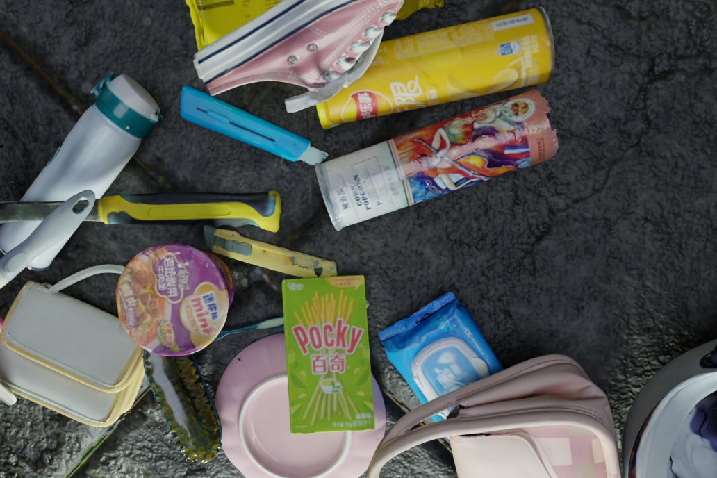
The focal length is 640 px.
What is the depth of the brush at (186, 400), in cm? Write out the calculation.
Edge pixels: (158, 355), (205, 462)
Physical size parallel to the image plane ≈ 12.7 cm
Apparent size = √((205 − 158)² + (462 − 355)²) = 117 px
Depth = focal length × physical size / apparent size = 640 × 12.7 / 117 = 69.5 cm
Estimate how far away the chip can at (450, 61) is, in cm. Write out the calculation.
Edge pixels: (316, 105), (554, 54)
Physical size parallel to the image plane ≈ 22.8 cm
Apparent size = √((554 − 316)² + (105 − 54)²) = 243 px
Depth = focal length × physical size / apparent size = 640 × 22.8 / 243 = 60.0 cm
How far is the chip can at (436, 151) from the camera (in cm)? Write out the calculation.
Edge pixels: (322, 198), (549, 120)
Physical size parallel to the image plane ≈ 23.0 cm
Apparent size = √((549 − 322)² + (198 − 120)²) = 240 px
Depth = focal length × physical size / apparent size = 640 × 23.0 / 240 = 61.3 cm
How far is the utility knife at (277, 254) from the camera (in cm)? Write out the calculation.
Edge pixels: (203, 235), (335, 275)
Physical size parallel to the image plane ≈ 14.8 cm
Apparent size = √((335 − 203)² + (275 − 235)²) = 138 px
Depth = focal length × physical size / apparent size = 640 × 14.8 / 138 = 68.6 cm
